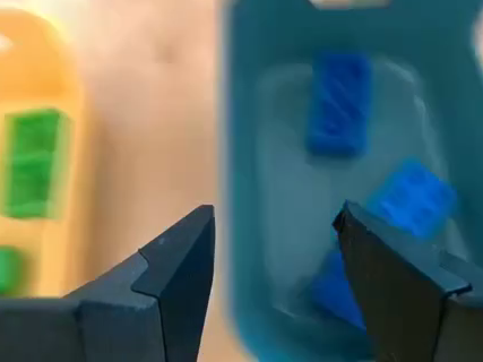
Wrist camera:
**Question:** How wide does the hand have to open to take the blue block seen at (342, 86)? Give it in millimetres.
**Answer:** Approximately 35 mm.

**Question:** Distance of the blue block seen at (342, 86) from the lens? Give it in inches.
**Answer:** That's 9.1 in.

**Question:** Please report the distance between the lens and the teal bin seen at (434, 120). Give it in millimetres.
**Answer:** It's about 232 mm away.

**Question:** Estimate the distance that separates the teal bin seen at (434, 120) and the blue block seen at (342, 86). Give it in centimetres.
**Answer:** That's roughly 6.3 cm.

